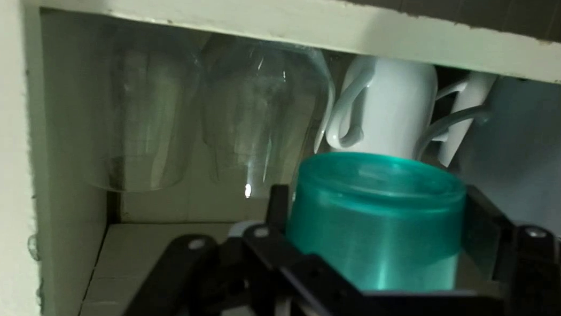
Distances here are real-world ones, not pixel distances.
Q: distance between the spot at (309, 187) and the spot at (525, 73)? 14.7 centimetres
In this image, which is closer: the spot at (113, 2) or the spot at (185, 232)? the spot at (113, 2)
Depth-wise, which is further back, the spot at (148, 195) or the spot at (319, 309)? the spot at (148, 195)
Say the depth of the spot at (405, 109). 30.9 centimetres
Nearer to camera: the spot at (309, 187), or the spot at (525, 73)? the spot at (309, 187)
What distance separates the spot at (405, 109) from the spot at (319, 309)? 25.5 centimetres
